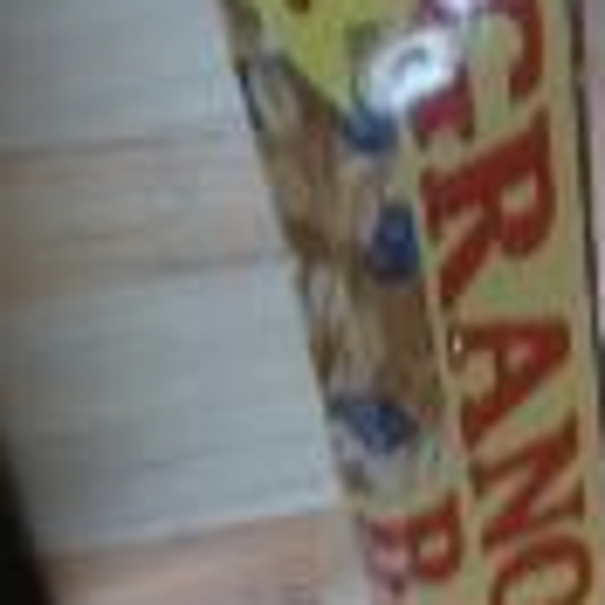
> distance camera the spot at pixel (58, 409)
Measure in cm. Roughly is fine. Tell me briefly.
Roughly 27 centimeters from the viewpoint.
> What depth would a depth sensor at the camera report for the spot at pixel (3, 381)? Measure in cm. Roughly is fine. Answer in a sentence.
Its depth is about 27 centimeters.
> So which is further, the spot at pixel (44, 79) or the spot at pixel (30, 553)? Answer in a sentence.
The more distant is the spot at pixel (30, 553).
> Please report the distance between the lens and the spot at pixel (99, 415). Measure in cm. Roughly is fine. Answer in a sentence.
It's roughly 28 centimeters from the lens.
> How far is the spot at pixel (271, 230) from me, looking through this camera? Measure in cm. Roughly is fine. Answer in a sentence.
It's about 25 centimeters away.
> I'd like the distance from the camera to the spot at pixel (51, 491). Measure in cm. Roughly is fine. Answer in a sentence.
I'd say 29 centimeters.
